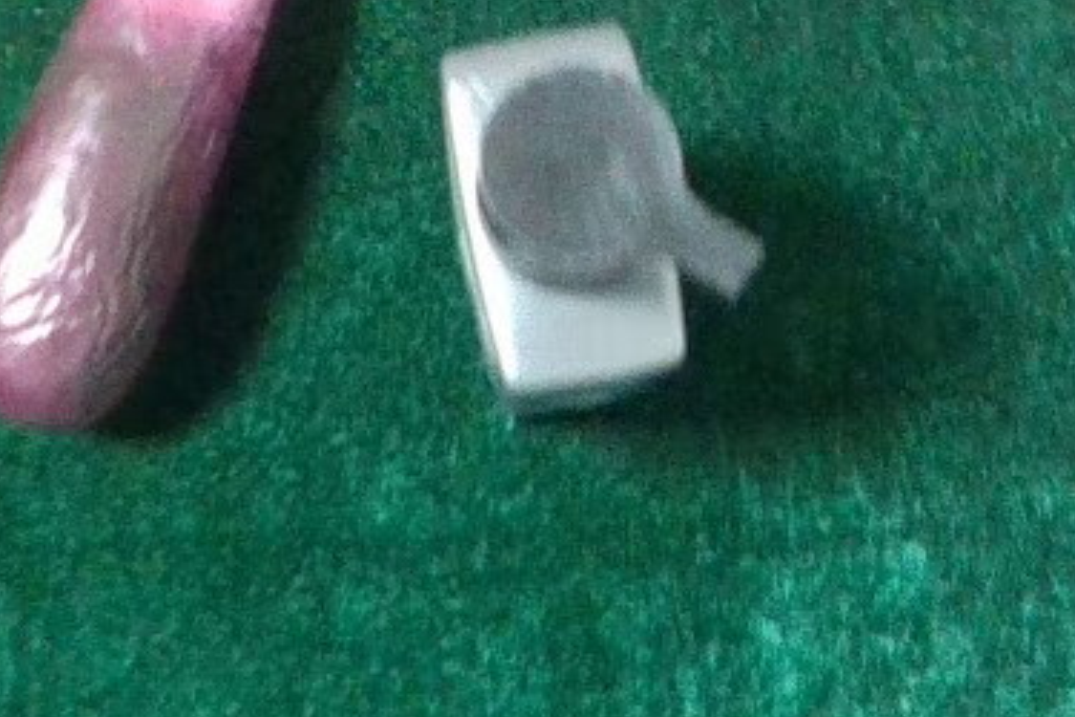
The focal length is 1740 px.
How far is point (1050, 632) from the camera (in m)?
0.411
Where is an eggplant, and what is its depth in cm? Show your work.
Location: (90, 219)
Edges: (47, 68), (230, 135)
Apparent span = √((230 - 47)² + (135 - 68)²) = 195 px
Physical span ≈ 3.9 cm
Depth = focal length × physical span / apparent span = 1740 × 3.9 / 195 = 34.8 cm
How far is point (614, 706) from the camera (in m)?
0.407
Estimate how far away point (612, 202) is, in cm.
26.8
